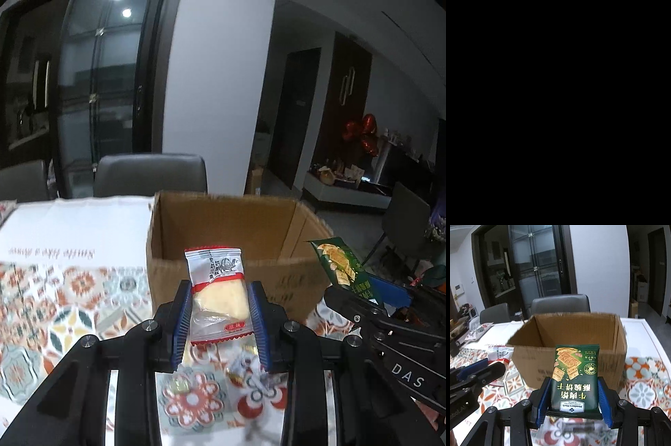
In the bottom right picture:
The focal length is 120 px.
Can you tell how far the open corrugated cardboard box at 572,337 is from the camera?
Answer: roughly 0.346 m
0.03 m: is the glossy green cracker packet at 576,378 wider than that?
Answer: yes
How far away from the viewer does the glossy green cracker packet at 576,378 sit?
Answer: roughly 0.108 m
